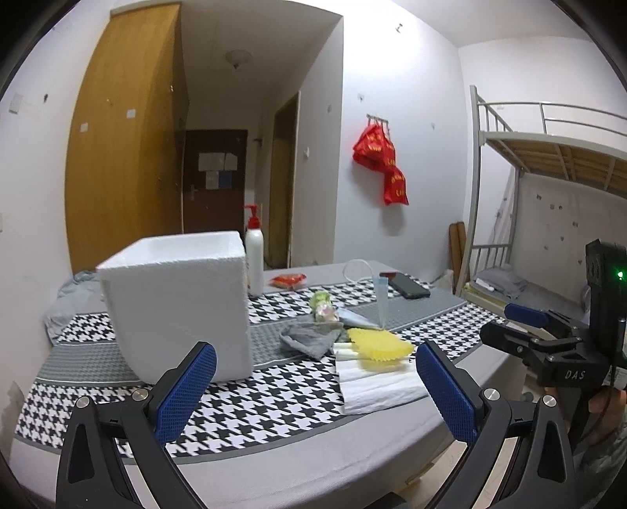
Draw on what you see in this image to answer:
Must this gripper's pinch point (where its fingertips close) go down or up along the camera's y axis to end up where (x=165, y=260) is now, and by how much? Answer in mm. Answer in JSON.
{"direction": "up", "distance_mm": 47}

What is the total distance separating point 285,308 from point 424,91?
2270 millimetres

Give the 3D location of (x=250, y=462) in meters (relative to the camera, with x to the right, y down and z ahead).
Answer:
(-0.060, 0.178, 0.168)

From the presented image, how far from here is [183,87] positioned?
6.669ft

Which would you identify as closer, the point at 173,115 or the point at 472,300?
the point at 472,300

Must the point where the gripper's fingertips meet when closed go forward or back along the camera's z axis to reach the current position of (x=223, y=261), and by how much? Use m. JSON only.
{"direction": "forward", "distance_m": 0.096}

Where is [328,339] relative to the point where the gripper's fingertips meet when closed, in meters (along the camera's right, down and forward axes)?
(0.021, 0.068, 0.232)

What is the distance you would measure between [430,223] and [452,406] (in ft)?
7.352

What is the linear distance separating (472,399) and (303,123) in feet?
7.601

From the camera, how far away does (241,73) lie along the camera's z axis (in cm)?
216.6

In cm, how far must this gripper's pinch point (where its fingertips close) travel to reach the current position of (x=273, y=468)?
15.4

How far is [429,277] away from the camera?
2.221 metres

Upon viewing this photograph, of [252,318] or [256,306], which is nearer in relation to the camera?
[252,318]

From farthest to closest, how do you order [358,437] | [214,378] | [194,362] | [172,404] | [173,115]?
[173,115], [214,378], [358,437], [194,362], [172,404]

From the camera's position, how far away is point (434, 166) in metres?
1.837

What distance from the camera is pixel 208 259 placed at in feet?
0.723

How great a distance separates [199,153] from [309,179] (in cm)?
251.0

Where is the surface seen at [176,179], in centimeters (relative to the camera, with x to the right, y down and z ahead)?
(-187.2, -126.3, 269.6)

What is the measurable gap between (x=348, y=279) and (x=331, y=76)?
1.679 meters

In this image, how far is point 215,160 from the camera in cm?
335.3

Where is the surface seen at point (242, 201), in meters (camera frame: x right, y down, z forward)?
(-1.217, -1.184, 3.770)

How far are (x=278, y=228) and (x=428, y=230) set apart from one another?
181.0cm

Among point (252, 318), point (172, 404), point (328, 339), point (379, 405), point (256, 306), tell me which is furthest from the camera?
point (256, 306)

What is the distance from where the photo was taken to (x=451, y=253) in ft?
7.311

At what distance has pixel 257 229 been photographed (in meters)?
0.500

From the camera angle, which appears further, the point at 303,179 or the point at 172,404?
the point at 303,179

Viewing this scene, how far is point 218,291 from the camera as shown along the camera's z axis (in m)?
0.233
